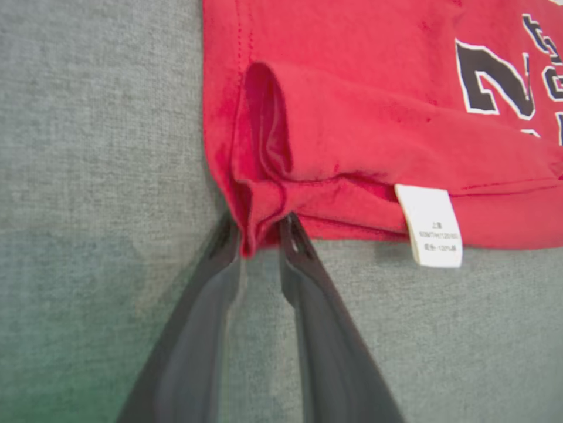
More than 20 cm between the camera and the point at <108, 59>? no
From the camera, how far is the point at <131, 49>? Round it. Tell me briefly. Somewhere near 8 cm.
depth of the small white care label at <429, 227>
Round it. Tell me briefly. Approximately 12 cm.
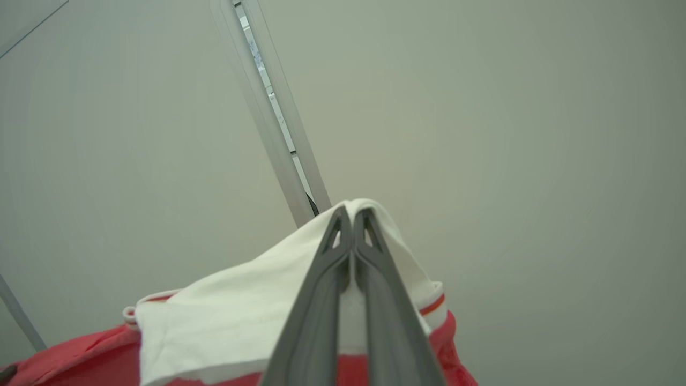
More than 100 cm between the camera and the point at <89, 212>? no
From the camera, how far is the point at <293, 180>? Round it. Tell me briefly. Somewhere near 53 cm.
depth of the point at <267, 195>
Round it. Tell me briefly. Approximately 54 cm.
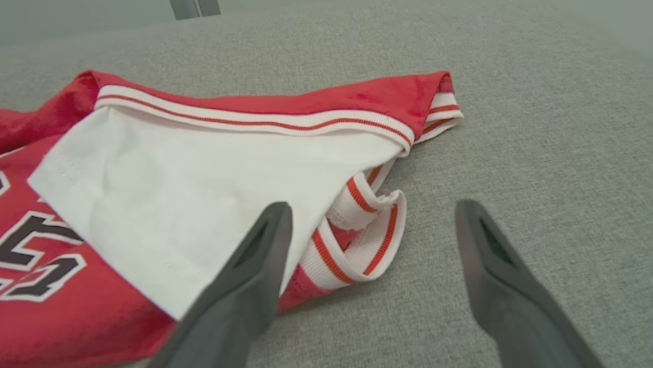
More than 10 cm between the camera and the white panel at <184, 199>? yes
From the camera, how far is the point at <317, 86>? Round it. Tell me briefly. Somewhere near 28 cm.
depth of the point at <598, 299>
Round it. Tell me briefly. Approximately 16 cm.
